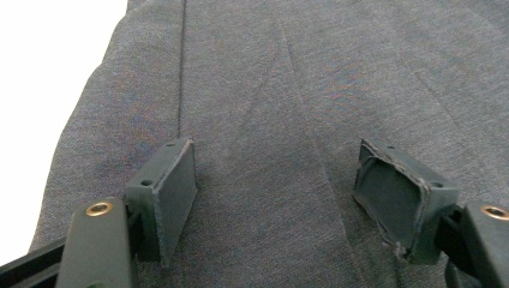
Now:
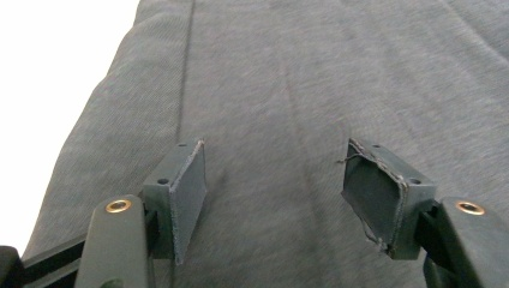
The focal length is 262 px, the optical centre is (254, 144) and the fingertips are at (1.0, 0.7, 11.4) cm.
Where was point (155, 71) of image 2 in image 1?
[152, 54]
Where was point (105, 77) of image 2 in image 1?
[102, 61]
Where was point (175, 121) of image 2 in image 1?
[176, 104]
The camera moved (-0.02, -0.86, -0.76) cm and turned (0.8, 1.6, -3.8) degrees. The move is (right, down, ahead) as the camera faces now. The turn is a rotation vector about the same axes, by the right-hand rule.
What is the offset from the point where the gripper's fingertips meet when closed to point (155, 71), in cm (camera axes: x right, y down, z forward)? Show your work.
Same point in image 1: (152, 54)
Lens distortion: small
Corrected for the turn = (152, 54) rotated by (-0.8, -1.6, 3.8) degrees = (150, 50)
Parallax in y = 50 - 71 = -21 px
Pixels from centre = 50 - 144 = -94 px
Depth = (focal length · move down - pixels from centre · move ahead) / parallax = (262 · (-0.86) - (-94) · (-0.76)) / (-21) = (-225.32 - 71.44) / (-21) = -296.76 / (-21) = 14.1 cm
Right of the camera = (x - centre x) · depth / focal length = (155 - 254) · 14.1 / 262 = -5.3 cm
Down from the camera = (y - centre y) · depth / focal length = (71 - 144) · 14.1 / 262 = -3.9 cm
From the fingertips = (right, down, depth) - fingertips = (-5.3, -3.9, 14.1) - (1.0, 0.7, 11.4) = (-6.3, -4.6, 2.7) cm
Between the fingers? no
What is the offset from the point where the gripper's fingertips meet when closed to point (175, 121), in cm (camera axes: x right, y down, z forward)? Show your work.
Same point in image 1: (176, 104)
Lens distortion: small
Corrected for the turn = (176, 104) rotated by (-0.8, -1.6, 3.8) degrees = (171, 102)
Parallax in y = 102 - 121 = -19 px
Pixels from centre = 102 - 144 = -42 px
Depth = (focal length · move down - pixels from centre · move ahead) / parallax = (262 · (-0.86) - (-42) · (-0.76)) / (-19) = (-225.32 - 31.92) / (-19) = -257.24 / (-19) = 13.5 cm
Right of the camera = (x - centre x) · depth / focal length = (175 - 254) · 13.5 / 262 = -4.1 cm
Down from the camera = (y - centre y) · depth / focal length = (121 - 144) · 13.5 / 262 = -1.2 cm
From the fingertips = (right, down, depth) - fingertips = (-4.1, -1.2, 13.5) - (1.0, 0.7, 11.4) = (-5.1, -1.9, 2.1) cm
Between the fingers? no
